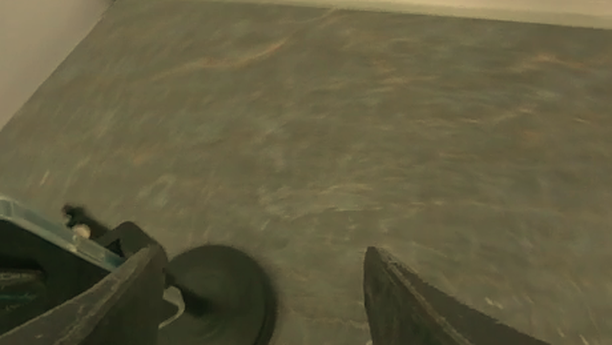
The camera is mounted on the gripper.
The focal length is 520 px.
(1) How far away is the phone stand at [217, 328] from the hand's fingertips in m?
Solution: 0.271 m.
